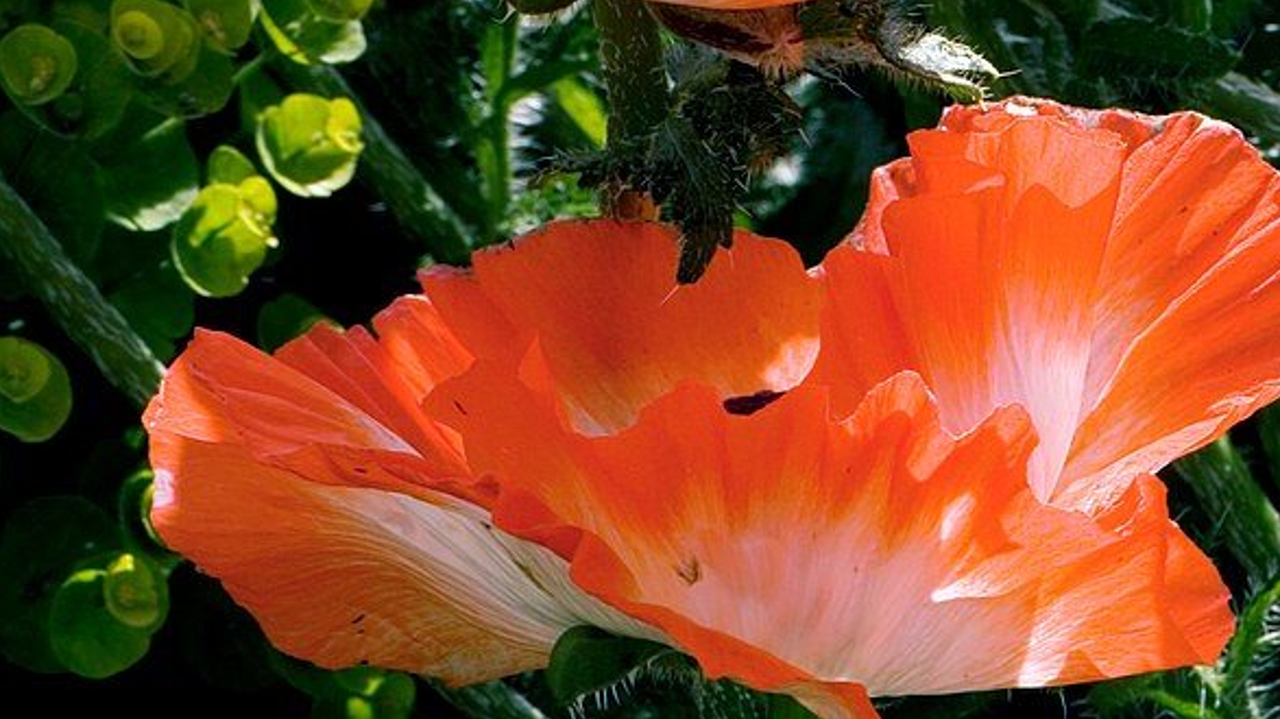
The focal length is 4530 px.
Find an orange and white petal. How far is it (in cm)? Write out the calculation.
Pixel: (851, 543)
Edges: (469, 449), (1224, 622)
Size in pixels = √((1224 - 469)² + (622 - 449)²) = 775 px
Real size ≈ 8.3 cm
Distance = focal length × real size / size in pixels = 4530 × 8.3 / 775 = 48.5 cm
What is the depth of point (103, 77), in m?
0.656
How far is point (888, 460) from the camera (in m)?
0.482
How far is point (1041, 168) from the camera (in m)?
0.509
